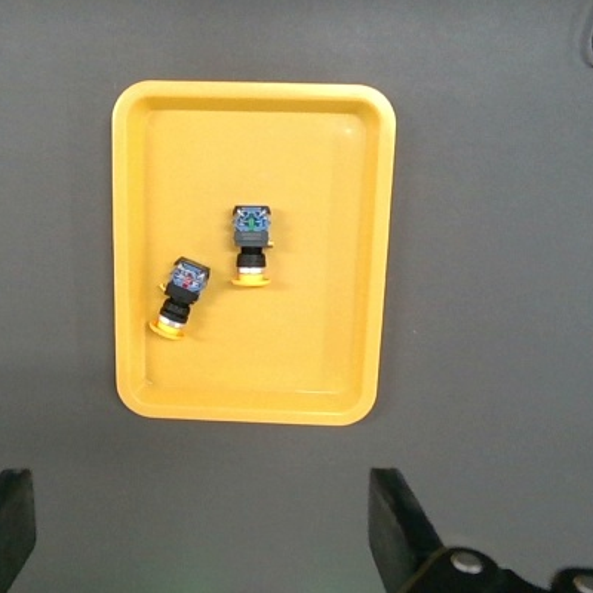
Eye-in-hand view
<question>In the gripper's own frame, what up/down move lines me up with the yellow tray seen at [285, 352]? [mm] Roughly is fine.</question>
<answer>Down 59 millimeters.</answer>
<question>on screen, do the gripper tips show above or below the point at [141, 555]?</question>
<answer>Above.</answer>
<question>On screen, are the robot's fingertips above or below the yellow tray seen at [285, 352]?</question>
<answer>Below.</answer>
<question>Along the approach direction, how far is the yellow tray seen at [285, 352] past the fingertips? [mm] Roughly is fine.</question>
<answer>432 millimeters.</answer>
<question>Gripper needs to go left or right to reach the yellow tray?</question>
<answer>Right.</answer>
